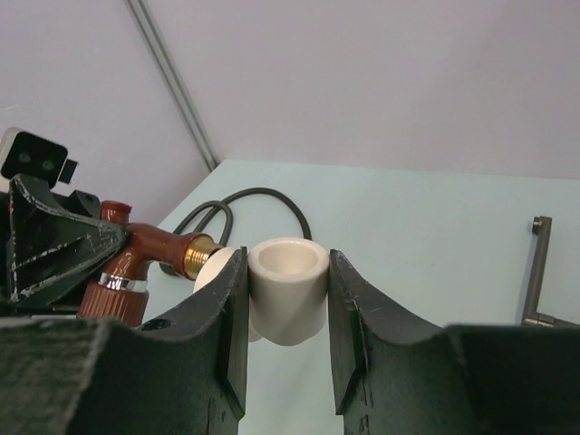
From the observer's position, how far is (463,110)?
1.894 ft

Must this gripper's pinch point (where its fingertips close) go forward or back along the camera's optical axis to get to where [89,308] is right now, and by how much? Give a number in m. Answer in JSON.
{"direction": "forward", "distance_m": 0.060}

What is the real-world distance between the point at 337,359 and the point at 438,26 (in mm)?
552

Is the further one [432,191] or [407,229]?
[432,191]

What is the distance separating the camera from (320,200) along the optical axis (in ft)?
2.316

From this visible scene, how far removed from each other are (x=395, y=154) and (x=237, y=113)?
1.208 ft

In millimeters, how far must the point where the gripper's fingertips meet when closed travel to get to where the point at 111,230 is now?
128

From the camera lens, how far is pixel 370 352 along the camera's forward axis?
0.069 m

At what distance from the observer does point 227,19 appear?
2.168 feet

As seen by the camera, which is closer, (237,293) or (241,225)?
(237,293)

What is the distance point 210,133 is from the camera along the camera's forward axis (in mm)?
903

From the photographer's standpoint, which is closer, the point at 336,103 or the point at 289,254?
the point at 289,254

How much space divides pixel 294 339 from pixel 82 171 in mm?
705

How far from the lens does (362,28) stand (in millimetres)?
564

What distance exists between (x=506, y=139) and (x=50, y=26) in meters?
0.803

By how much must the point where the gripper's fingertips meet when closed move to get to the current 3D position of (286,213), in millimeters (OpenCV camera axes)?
(-13, -29, 553)

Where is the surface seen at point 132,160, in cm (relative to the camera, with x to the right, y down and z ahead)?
(-35.6, -13.0, 77.8)

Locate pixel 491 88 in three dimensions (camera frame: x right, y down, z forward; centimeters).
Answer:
(30.2, -20.1, 53.6)

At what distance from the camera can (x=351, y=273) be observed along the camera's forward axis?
0.380 ft

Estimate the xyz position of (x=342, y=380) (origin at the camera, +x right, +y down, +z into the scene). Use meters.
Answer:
(0.015, 0.049, 0.107)

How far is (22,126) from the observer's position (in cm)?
59.8

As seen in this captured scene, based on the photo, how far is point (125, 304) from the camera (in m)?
0.211

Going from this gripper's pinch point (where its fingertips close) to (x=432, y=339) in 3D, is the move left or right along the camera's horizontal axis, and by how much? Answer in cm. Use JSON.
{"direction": "right", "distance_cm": 1.7}

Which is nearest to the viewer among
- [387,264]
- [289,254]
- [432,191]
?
[289,254]

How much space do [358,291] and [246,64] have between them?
0.706 metres

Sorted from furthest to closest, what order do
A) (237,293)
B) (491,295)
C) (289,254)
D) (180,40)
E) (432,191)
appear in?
(180,40) > (432,191) > (491,295) > (289,254) > (237,293)

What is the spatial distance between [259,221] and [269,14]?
37.6 centimetres
